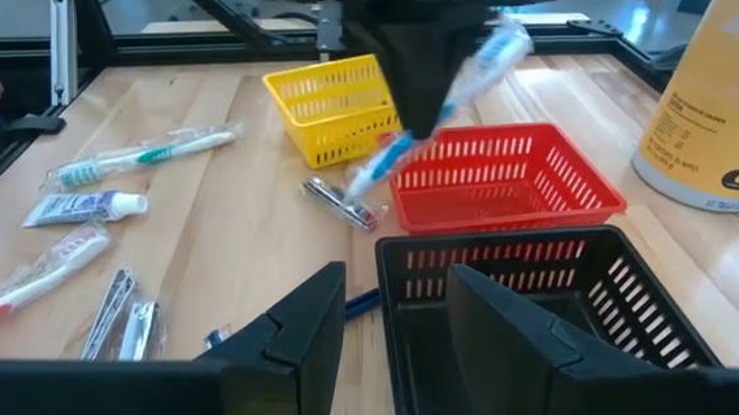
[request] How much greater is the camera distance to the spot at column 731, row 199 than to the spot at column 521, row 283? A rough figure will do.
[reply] That's about 72 millimeters.
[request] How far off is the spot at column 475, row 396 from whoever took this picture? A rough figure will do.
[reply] That's 86 millimeters.
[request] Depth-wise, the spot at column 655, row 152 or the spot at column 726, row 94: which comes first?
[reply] The spot at column 726, row 94 is closer to the camera.
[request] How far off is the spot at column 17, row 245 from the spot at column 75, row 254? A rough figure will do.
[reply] Just about 64 millimeters.
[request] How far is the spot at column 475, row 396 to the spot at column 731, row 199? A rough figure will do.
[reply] Around 379 millimeters.
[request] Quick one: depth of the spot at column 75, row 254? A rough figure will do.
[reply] 306 millimeters.
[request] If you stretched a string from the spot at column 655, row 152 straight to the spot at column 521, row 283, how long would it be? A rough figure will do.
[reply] Straight line: 208 millimeters.
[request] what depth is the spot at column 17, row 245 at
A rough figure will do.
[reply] It's roughly 326 millimeters from the lens.
